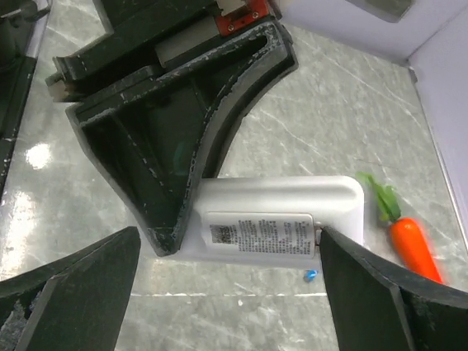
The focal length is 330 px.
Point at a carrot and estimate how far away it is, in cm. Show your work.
Location: (406, 231)
Edges: (390, 234), (415, 220)
Span in pixels = √((415 - 390)² + (234 - 220)²) = 29 px
Real span ≈ 4.3 cm
Depth = focal length × real span / span in pixels = 330 × 4.3 / 29 = 48.9 cm
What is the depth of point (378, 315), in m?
0.09
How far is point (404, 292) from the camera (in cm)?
7.6
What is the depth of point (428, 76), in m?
0.73
